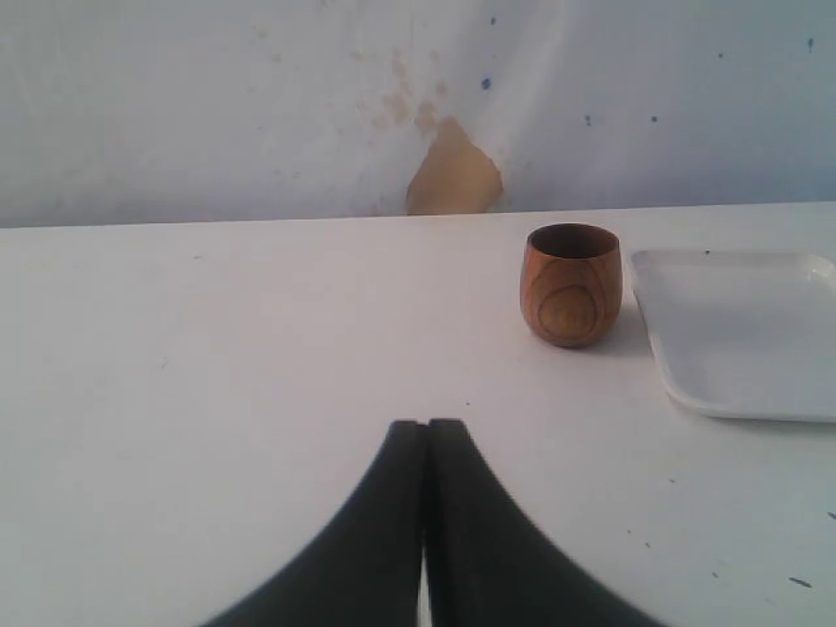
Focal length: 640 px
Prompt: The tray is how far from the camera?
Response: 0.490 m

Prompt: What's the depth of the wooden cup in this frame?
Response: 0.453 m

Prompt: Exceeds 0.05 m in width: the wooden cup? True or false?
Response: true

